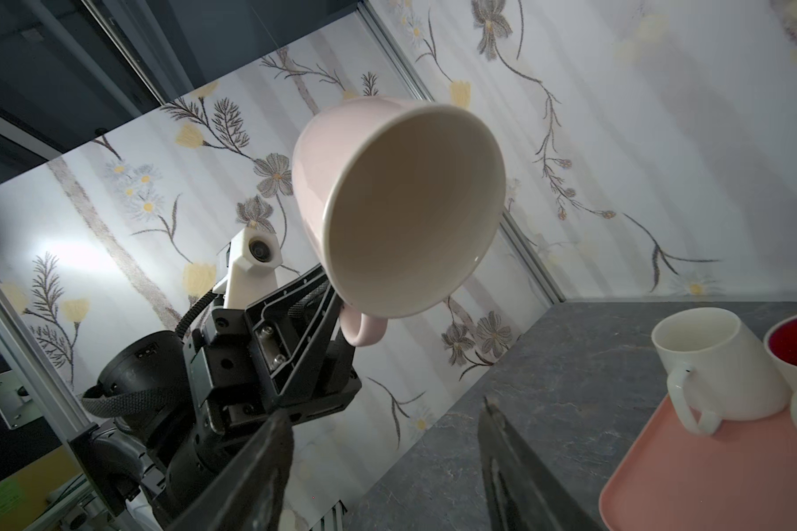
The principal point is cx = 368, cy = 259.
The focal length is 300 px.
(1) Assuming camera axes x right, y down, z forward, what's the position vector of the mug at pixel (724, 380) with respect to the gripper fingertips, in inches?
Solution: (14.2, 2.9, 8.7)
(2) Report the 3D vector pointing from the gripper's fingertips to the handle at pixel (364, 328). Axes: x right, y down, z forward. Units: inches.
Solution: (-0.3, -0.7, 2.0)
